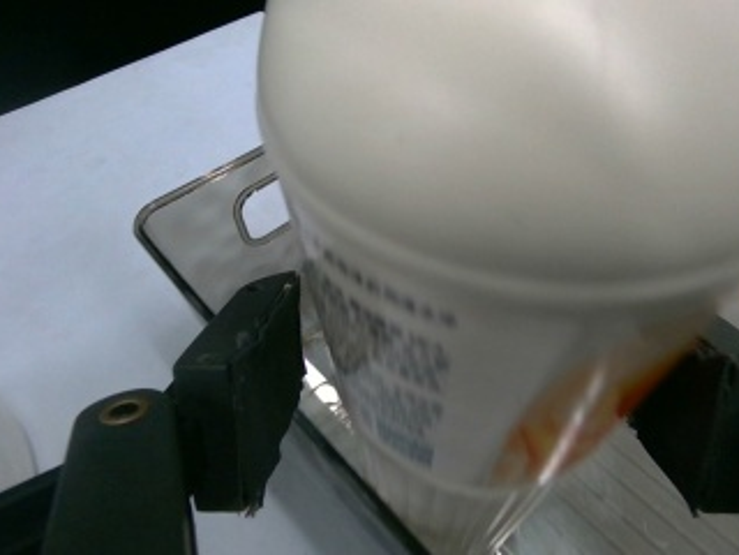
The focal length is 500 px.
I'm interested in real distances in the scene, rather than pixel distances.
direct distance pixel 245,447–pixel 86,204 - 26.3 centimeters
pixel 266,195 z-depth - 28.6 centimeters
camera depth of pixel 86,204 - 28.9 centimeters
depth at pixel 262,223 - 27.2 centimeters
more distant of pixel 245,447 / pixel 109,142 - Pixel 109,142
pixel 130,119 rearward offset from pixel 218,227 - 14.4 centimeters
